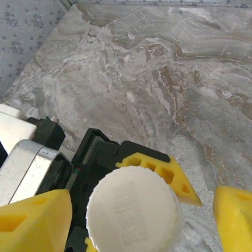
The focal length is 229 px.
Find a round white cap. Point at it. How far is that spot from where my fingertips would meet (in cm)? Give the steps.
Where the fingertips would meet: pixel (142, 198), depth ≈ 9.3 cm
Round white cap: pixel (134, 207), depth ≈ 8.6 cm
Forward = object depth - fingertip depth = 8.6 - 9.3 = -0.7 cm
Right of the fingertips ≈ -0.3 cm
Down from the fingertips ≈ 0.1 cm
Straight-line distance = √(forward² + right² + down²) = √((-0.7)² + (-0.3)² + 0.1²) = 0.8 cm
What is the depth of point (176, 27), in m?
0.510
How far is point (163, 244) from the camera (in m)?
0.079
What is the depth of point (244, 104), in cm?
36.2
